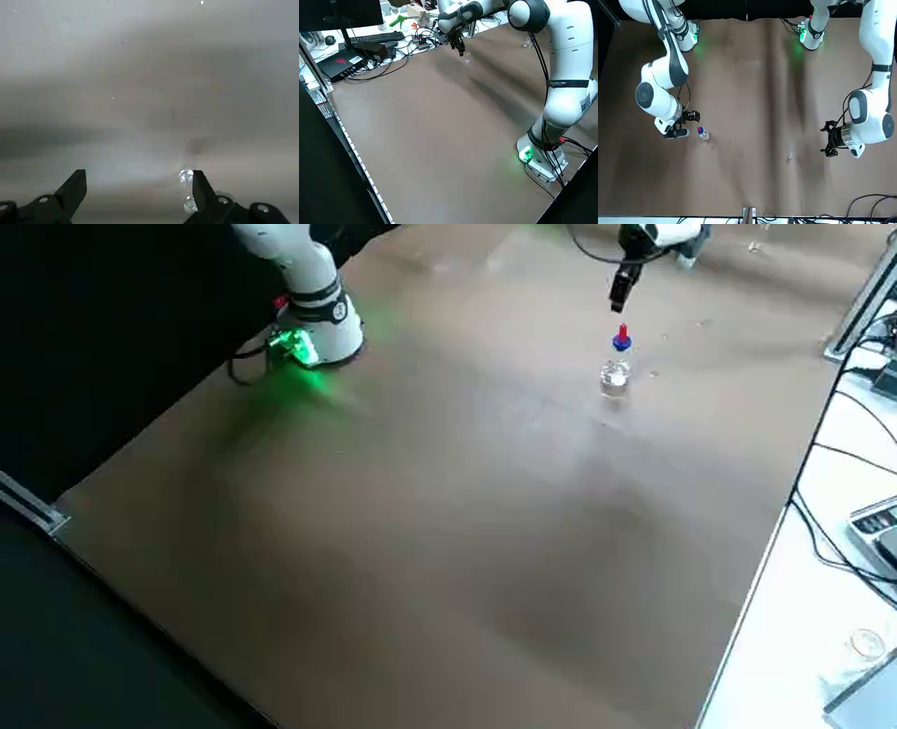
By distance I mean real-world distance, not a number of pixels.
the spot at pixel (x=110, y=202) to the spot at pixel (x=135, y=144) dist	172 millimetres
camera range to the vial at (x=186, y=176)	352 millimetres
farther target (the spot at pixel (x=174, y=52), the spot at pixel (x=135, y=144))	the spot at pixel (x=135, y=144)
the spot at pixel (x=110, y=202) vs the spot at pixel (x=194, y=59) closest	the spot at pixel (x=194, y=59)
the vial at (x=186, y=176)–the spot at pixel (x=195, y=87) distance	182 millimetres
the spot at pixel (x=195, y=87) camera depth	269 millimetres
camera range to the spot at pixel (x=172, y=115)	292 millimetres
